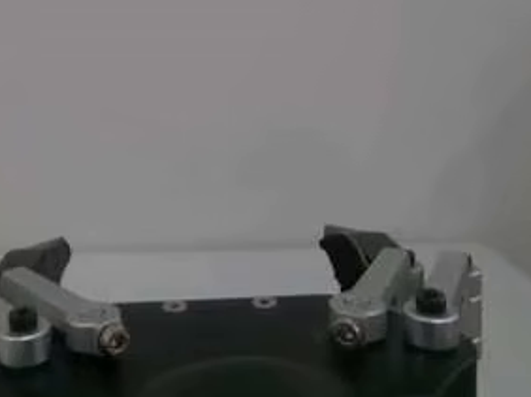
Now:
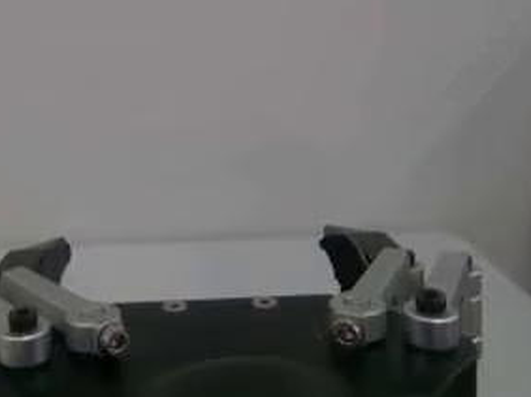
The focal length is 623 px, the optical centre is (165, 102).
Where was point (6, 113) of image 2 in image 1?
[8, 114]
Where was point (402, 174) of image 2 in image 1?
[427, 180]
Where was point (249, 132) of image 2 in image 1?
[263, 135]
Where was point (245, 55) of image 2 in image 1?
[258, 52]
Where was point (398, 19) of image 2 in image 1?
[421, 14]
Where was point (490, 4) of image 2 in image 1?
out of view
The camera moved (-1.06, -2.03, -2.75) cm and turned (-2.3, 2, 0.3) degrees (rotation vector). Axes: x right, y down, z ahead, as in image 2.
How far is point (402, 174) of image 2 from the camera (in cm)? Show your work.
Match in image 1: (427, 180)
Lens distortion: small
With the camera's turn undone = (427, 180) rotated by (2.3, -2, -0.3) degrees = (401, 153)
Parallax in y = 153 - 174 = -21 px
Pixels from centre = 153 - 102 = 51 px
Depth = (focal length * move down - pixels from centre * move ahead) / parallax = (623 * (-2.03) - 51 * (-2.75)) / (-21) = (-1264.69 - (-140.25)) / (-21) = -1124.44 / (-21) = 53.5 cm
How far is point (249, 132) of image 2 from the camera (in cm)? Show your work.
Match in image 1: (263, 135)
Lens distortion: small
With the camera's turn undone = (263, 135) rotated by (2.3, -2, -0.3) degrees = (241, 109)
Parallax in y = 109 - 132 = -23 px
Pixels from centre = 109 - 102 = 7 px
Depth = (focal length * move down - pixels from centre * move ahead) / parallax = (623 * (-2.03) - 7 * (-2.75)) / (-23) = (-1264.69 - (-19.25)) / (-23) = -1245.44 / (-23) = 54.1 cm
